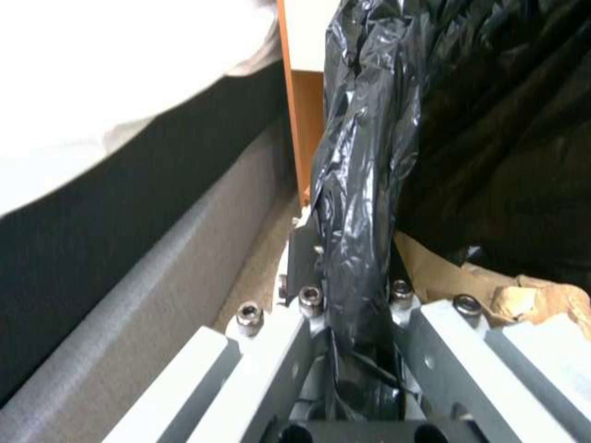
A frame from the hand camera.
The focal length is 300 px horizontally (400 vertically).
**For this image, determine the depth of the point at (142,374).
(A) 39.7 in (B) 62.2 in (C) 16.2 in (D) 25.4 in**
C

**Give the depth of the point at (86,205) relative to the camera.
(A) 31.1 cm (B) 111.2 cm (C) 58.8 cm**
A

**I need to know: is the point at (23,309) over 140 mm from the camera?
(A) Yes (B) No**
A

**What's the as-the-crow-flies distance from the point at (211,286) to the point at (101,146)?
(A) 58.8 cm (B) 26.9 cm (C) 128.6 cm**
B

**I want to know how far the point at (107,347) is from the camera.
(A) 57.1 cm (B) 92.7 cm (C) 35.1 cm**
C

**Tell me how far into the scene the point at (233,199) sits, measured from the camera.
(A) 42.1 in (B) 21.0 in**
B

